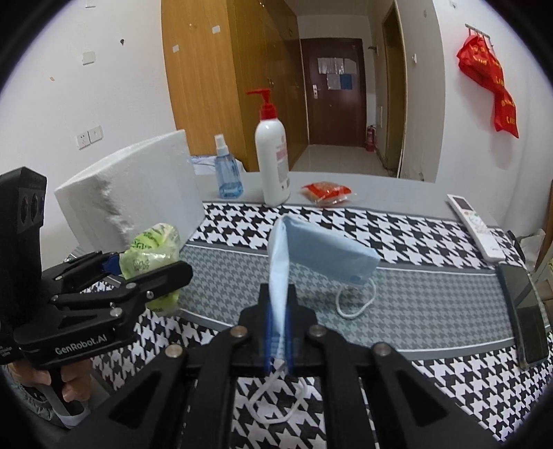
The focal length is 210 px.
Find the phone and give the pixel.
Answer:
(527, 304)

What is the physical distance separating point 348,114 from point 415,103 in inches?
85.42

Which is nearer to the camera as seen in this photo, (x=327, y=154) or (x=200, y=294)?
(x=200, y=294)

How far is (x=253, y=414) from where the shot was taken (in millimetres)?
119

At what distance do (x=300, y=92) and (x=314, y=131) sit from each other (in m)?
0.815

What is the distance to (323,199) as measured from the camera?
334mm

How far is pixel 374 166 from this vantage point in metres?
2.509

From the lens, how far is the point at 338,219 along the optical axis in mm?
315

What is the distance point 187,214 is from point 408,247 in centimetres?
32.4

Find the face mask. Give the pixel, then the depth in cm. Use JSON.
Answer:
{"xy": [325, 252], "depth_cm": 15.3}

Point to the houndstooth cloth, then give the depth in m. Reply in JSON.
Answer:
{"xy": [397, 311], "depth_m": 0.177}

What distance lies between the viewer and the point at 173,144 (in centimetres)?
25.1

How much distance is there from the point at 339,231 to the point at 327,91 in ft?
11.957

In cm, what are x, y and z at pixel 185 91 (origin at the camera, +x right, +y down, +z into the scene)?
(-66.8, -105.6, 118.5)

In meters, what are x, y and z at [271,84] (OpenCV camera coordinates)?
(-0.053, -1.425, 1.636)

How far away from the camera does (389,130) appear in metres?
2.119

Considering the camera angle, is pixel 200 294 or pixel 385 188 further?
pixel 385 188

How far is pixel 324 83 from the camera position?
111.28 inches

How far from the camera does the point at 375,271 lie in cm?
22.4
